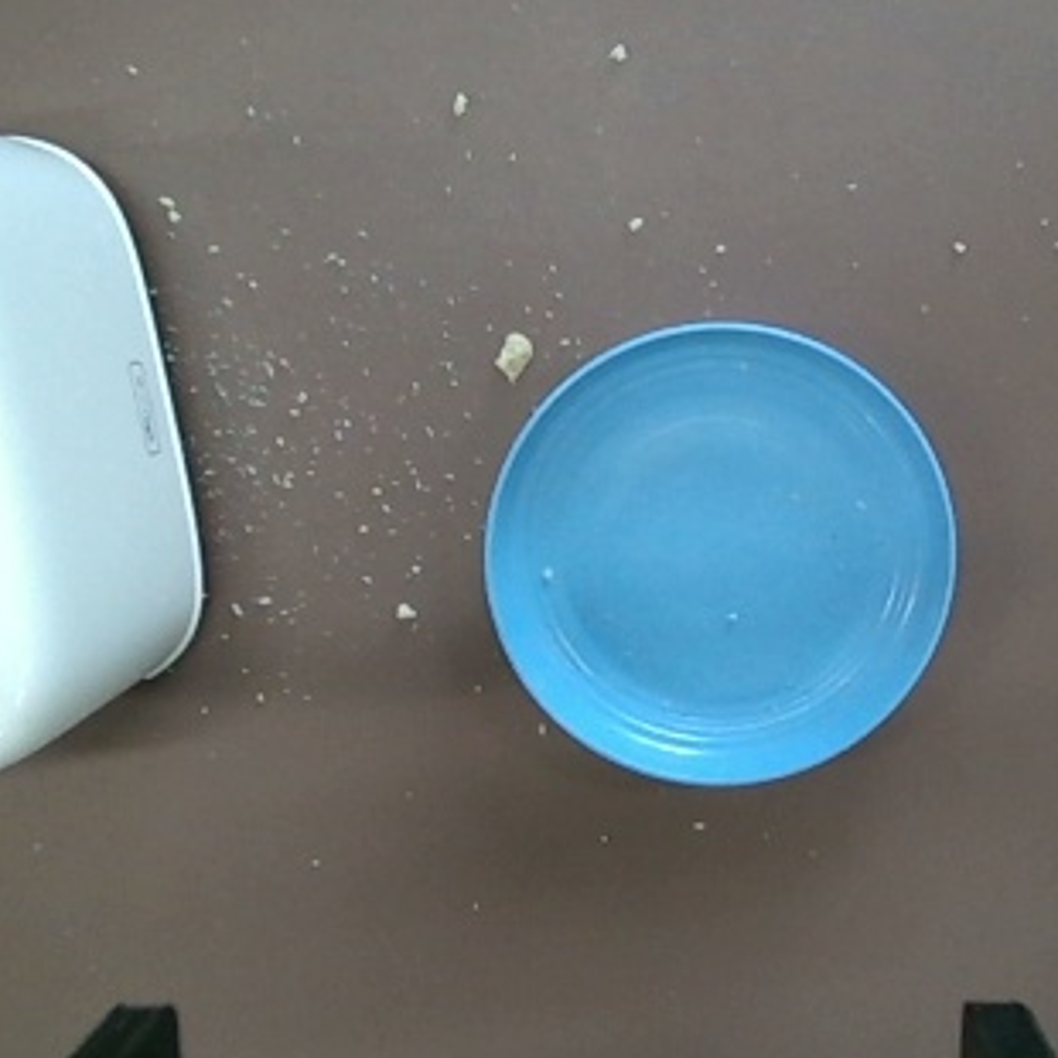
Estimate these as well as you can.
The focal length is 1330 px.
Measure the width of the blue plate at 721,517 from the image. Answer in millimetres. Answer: Approximately 198 mm.
